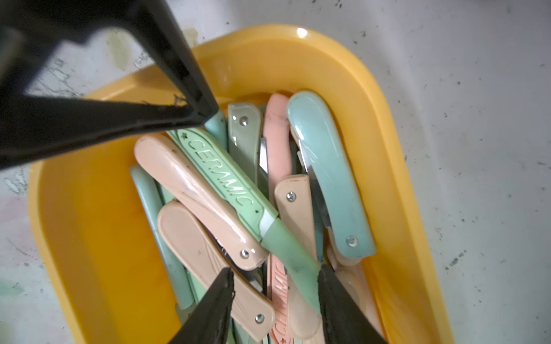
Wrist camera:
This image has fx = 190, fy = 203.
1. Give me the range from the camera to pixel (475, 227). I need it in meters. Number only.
0.141
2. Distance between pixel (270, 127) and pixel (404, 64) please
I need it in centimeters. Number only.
10.4
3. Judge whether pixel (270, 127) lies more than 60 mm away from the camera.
yes
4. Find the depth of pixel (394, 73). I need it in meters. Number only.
0.135
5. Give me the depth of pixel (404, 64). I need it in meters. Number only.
0.134
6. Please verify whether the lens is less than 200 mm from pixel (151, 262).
yes
